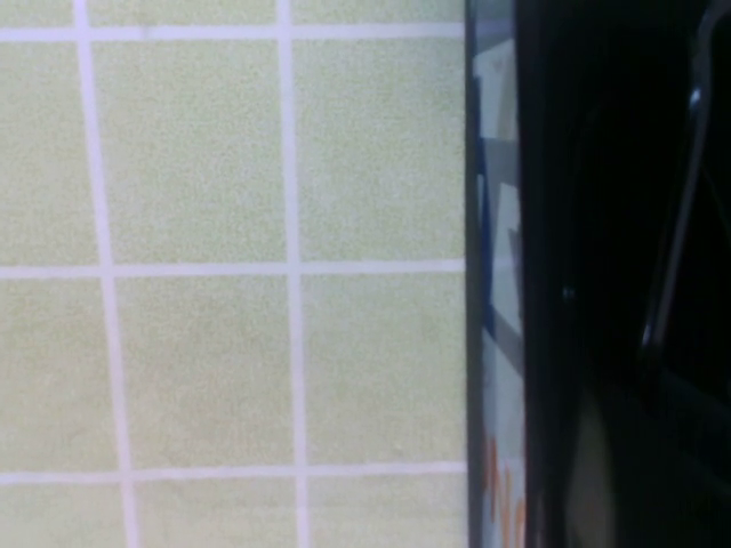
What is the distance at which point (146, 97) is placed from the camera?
13.9 cm

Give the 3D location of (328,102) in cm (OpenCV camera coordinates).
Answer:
(-0.7, -3.8, 14.0)

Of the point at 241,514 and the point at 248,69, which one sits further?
the point at 241,514

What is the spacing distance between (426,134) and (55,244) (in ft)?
0.264

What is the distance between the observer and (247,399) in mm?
155

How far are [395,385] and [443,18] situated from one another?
0.077 metres

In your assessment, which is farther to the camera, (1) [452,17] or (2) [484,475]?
(2) [484,475]

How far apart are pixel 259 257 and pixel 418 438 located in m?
0.055

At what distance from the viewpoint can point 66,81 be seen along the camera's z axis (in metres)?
0.138

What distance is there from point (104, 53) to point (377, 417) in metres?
0.095

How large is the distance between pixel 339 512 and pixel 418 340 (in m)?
0.045

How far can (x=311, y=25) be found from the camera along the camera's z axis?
0.136 m

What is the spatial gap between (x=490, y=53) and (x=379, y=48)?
0.022 m

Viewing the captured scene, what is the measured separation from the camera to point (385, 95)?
14.0 cm

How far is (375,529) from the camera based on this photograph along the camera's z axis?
16.3cm

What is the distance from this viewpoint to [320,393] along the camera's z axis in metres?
0.155

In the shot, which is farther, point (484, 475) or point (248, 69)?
point (484, 475)

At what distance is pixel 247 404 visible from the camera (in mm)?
155

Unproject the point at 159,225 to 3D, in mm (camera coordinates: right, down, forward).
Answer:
(-43, -13, 145)

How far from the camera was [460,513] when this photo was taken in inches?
6.40

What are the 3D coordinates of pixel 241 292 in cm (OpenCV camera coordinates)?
(-2.6, 0.1, 14.9)
